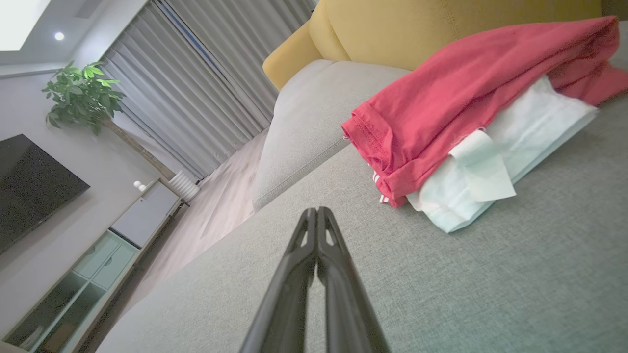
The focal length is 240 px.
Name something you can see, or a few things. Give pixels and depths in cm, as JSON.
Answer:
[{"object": "leafy green plant", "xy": [81, 96], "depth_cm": 245.5}]

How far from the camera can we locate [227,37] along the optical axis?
3068mm

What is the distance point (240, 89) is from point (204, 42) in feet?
2.291

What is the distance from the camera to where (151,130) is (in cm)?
355.2

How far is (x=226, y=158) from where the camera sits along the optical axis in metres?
3.865

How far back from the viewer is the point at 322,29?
154.5cm

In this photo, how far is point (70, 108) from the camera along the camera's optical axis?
2.475m

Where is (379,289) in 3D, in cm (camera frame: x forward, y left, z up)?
(17.6, -4.8, -6.9)

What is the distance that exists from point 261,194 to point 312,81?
0.965m

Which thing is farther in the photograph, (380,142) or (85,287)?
(85,287)

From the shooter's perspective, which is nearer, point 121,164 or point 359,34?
point 359,34

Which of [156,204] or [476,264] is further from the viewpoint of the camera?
[156,204]

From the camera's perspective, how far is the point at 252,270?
291 millimetres

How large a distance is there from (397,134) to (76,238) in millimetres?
2911

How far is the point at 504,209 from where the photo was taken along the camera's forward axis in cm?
16.2

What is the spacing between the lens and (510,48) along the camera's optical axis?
7.85 inches

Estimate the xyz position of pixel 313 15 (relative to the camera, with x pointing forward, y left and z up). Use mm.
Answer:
(1761, 10, 1333)

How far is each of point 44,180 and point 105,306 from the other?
4.277 feet
